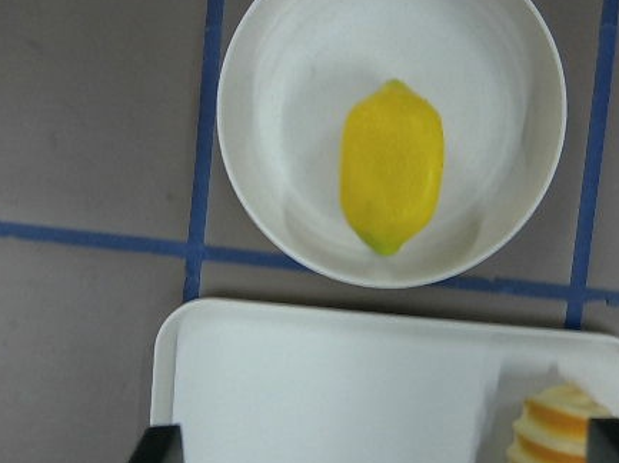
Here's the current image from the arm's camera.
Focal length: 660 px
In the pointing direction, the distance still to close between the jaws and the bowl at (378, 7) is 25 centimetres.
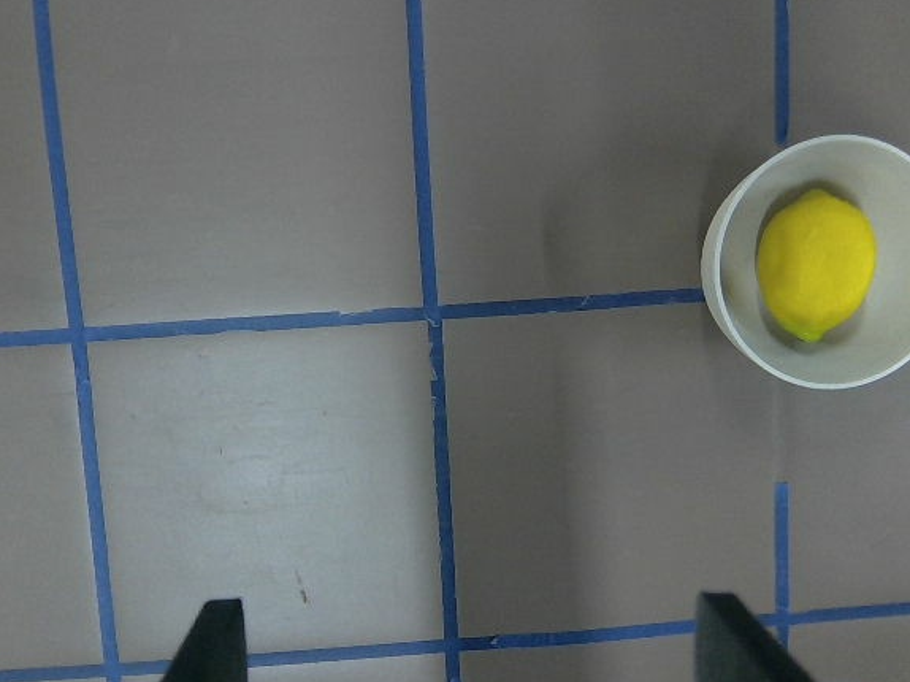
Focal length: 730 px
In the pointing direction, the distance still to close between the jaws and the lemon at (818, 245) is 30 centimetres.
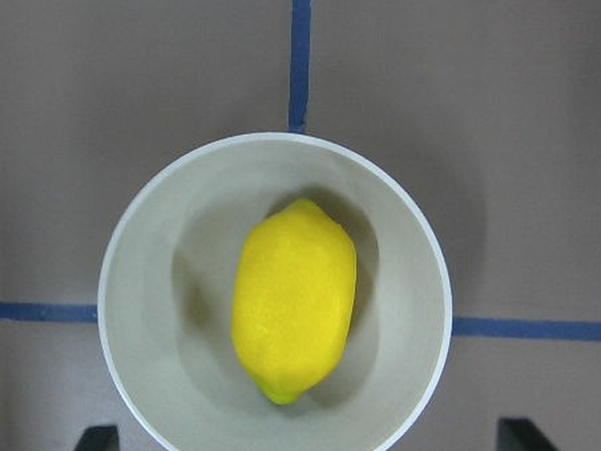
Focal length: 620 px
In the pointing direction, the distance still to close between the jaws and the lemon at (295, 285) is 11 centimetres.
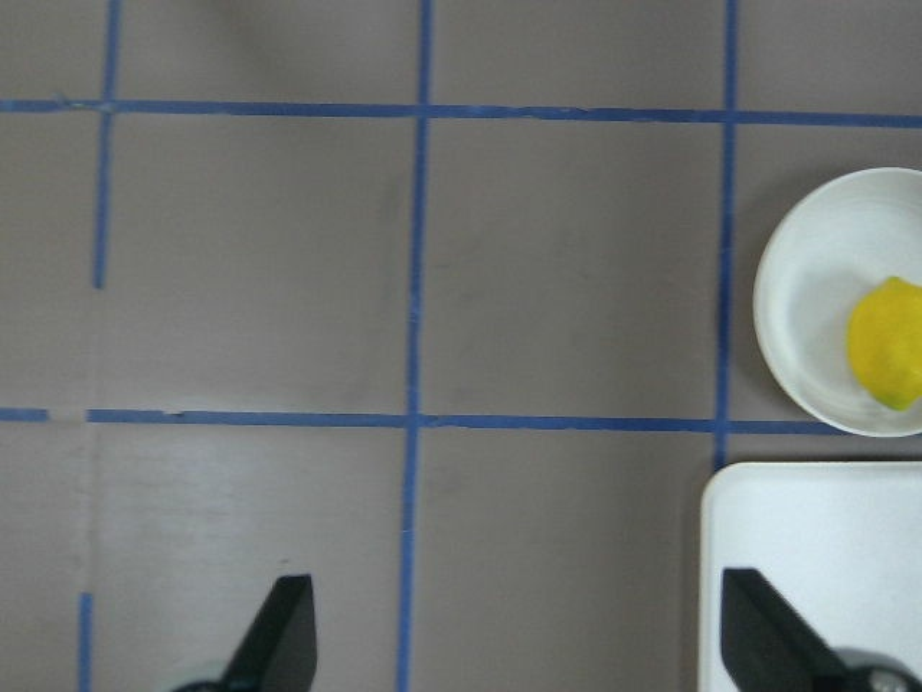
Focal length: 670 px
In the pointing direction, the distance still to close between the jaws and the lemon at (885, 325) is 31 centimetres.
